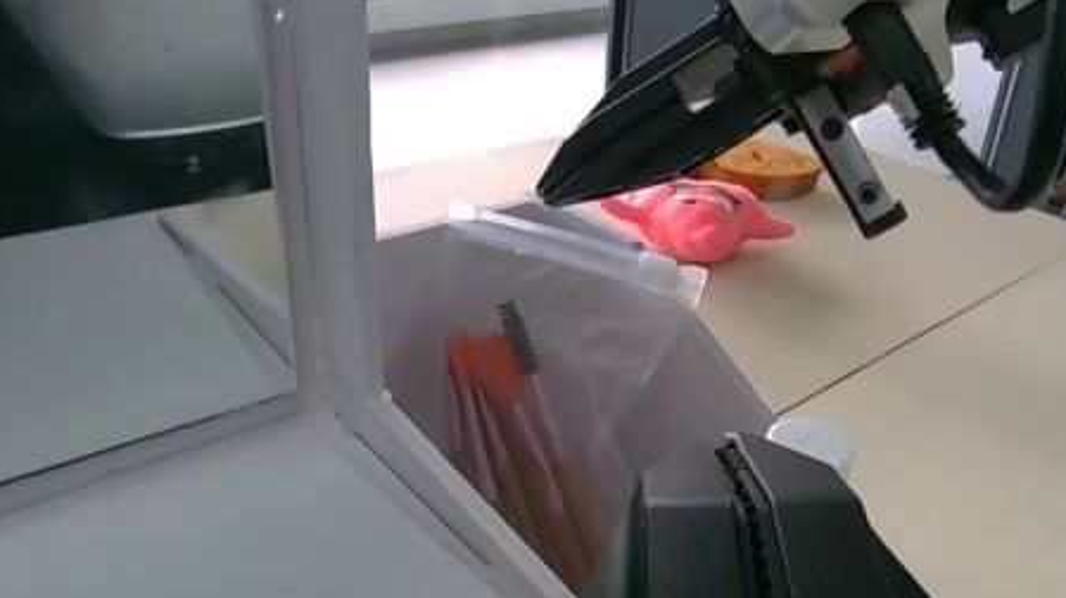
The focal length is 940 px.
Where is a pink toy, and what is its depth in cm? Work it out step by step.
Location: (699, 221)
Endpoints: (627, 221), (784, 221)
Apparent span = 784 - 627 = 157 px
Physical span ≈ 10.3 cm
Distance from the camera = focal length · physical span / apparent span = 940 · 10.3 / 157 = 61.7 cm
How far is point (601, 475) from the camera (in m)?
0.310
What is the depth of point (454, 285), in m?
0.309
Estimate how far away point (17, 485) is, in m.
0.193
